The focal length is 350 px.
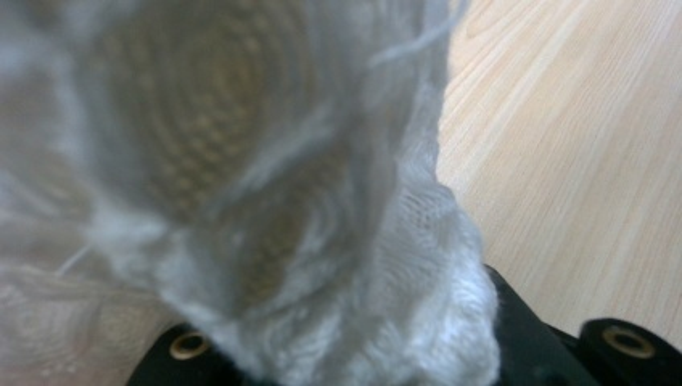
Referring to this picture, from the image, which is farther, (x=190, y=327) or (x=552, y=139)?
(x=552, y=139)

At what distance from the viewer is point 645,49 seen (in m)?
0.235

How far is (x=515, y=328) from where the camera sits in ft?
0.205

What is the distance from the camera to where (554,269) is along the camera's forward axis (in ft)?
0.569

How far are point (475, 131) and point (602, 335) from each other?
181 millimetres

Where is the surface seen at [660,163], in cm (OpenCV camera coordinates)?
(17.6, -1.7, 19.1)

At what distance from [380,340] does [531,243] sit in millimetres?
154

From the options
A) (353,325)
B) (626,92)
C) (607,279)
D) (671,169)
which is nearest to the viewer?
(353,325)

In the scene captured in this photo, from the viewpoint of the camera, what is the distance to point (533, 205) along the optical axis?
0.192m

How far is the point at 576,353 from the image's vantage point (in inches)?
2.47

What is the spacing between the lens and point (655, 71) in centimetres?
22.4

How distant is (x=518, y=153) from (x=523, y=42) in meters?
0.105

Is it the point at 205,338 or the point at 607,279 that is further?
the point at 607,279

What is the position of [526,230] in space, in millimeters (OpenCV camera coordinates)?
(99, 20, 186)

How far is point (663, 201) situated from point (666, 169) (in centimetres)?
2.1

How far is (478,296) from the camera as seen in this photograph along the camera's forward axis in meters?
0.066

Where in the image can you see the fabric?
(266, 200)

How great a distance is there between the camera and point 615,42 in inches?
9.55
